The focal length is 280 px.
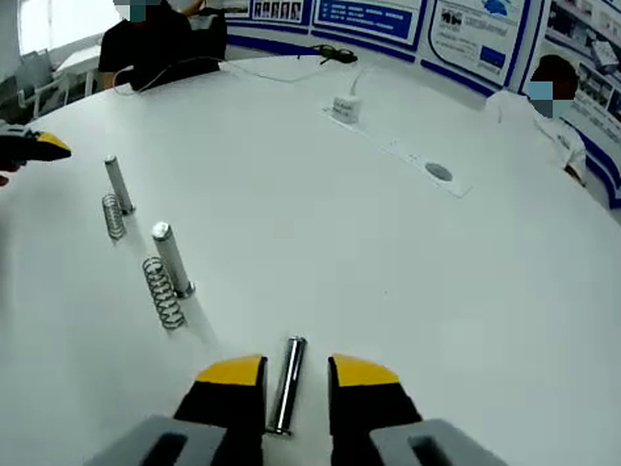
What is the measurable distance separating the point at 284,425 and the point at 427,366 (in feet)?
0.320

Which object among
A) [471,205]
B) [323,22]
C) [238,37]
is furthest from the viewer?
[238,37]

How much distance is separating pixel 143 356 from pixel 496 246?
32.5 centimetres

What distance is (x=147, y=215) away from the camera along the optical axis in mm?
212

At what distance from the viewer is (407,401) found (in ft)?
0.243

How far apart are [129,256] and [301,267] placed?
0.134 m

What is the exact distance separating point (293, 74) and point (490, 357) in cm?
68.5

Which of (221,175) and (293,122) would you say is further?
(293,122)

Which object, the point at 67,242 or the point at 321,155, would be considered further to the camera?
the point at 321,155

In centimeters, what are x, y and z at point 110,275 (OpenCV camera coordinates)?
(-14.7, 3.2, 16.4)

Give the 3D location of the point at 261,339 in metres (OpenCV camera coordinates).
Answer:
(-0.029, 0.064, 0.155)

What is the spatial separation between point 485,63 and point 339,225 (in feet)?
6.534

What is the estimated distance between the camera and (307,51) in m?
2.476

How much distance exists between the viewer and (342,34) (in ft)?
6.786

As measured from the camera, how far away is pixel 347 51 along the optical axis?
80.8cm

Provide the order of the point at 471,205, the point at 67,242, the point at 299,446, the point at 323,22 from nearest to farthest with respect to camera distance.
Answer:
1. the point at 299,446
2. the point at 67,242
3. the point at 471,205
4. the point at 323,22

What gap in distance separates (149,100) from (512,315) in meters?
0.628

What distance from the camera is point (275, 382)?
0.137 metres

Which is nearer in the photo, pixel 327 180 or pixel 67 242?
pixel 67 242

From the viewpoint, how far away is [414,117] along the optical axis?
0.489m

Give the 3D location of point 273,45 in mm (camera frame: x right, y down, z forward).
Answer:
(-424, -2274, 2765)

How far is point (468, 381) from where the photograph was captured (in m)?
0.145

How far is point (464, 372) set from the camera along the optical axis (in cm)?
15.0
